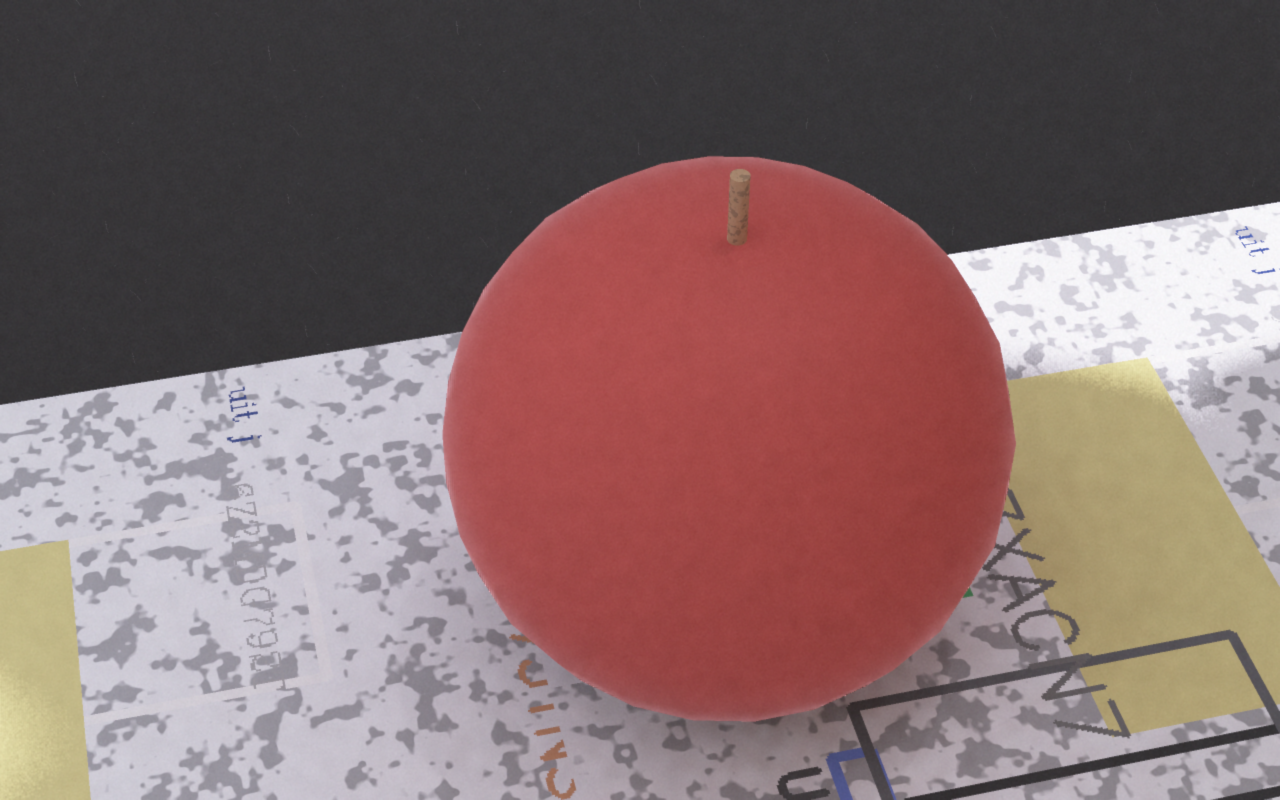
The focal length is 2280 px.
From the lens, point 773,609 is about 27.6 centimeters away.
The depth at point 800,717 is 31.9 centimeters.
Point 471,506 and point 773,609 sit about 4.3 centimeters from each other.
Relative to the camera, point 841,240 sits at a depth of 28.6 centimeters.
Point 471,506 is at a depth of 29.2 centimeters.
